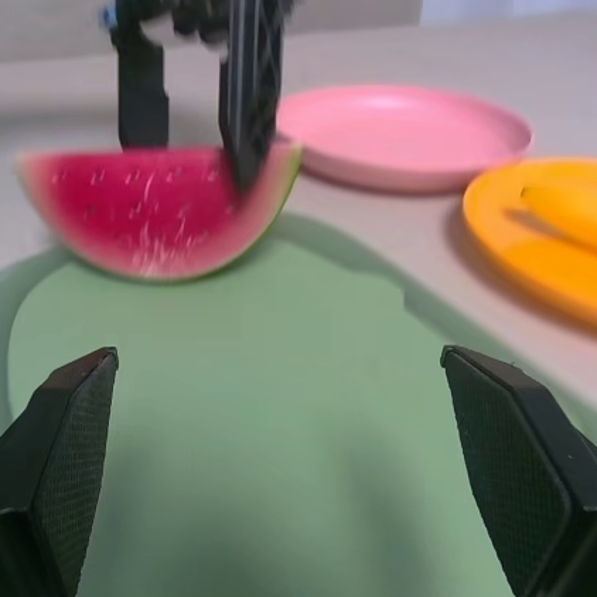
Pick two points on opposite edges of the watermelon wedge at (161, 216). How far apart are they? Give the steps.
True size: about 6.3 cm
Edges: (158, 149), (164, 281)
Apparent size = sqrt((164 - 158)^2 + (281 - 149)^2) = 132 px
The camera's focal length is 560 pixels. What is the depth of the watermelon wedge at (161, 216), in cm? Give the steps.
Distance from the camera = focal length * true size / apparent size = 560 * 6.3 / 132 = 26.7 cm
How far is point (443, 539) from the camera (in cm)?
17.5
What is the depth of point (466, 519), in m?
0.18
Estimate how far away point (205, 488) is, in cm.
19.1
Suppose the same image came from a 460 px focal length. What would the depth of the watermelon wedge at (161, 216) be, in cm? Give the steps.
Distance from the camera = focal length * true size / apparent size = 460 * 6.3 / 132 = 22.0 cm
